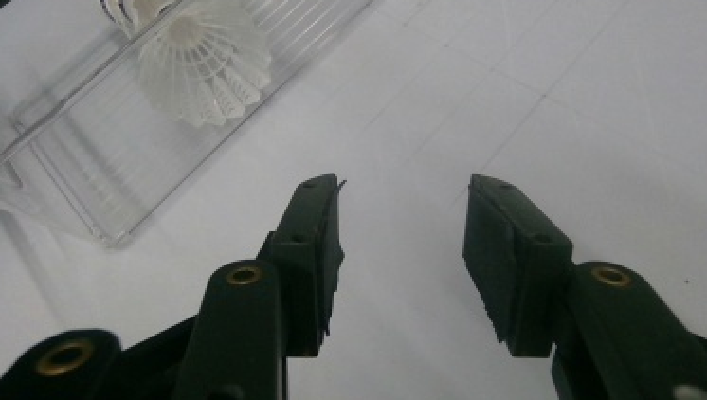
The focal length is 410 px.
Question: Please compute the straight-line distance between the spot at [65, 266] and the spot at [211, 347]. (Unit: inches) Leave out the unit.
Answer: 8.5

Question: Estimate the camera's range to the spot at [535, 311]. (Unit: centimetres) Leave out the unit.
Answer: 7.6

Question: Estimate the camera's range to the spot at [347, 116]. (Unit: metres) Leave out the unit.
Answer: 0.218

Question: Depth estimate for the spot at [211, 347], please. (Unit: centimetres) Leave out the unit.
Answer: 5.7

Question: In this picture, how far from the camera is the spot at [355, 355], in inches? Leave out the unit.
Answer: 6.6

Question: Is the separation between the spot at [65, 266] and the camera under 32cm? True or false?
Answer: True.

